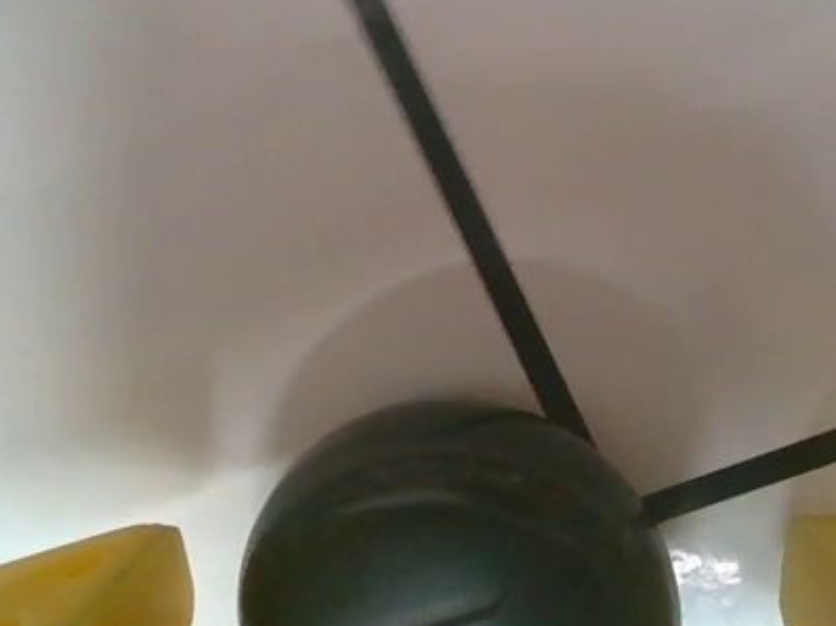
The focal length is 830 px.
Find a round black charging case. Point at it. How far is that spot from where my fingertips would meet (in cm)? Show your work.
Where the fingertips would meet: pixel (484, 564), depth ≈ 9.3 cm
Round black charging case: pixel (458, 576), depth ≈ 8.4 cm
Ahead = object depth - fingertip depth = 8.4 - 9.3 = -0.9 cm
Right of the fingertips ≈ -0.3 cm
Down from the fingertips ≈ -0.2 cm
Total distance = √(ahead² + right² + down²) = √((-0.9)² + (-0.3)² + (-0.2)²) = 1.0 cm
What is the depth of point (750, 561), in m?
0.099
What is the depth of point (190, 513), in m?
0.109
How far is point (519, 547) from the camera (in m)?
0.084
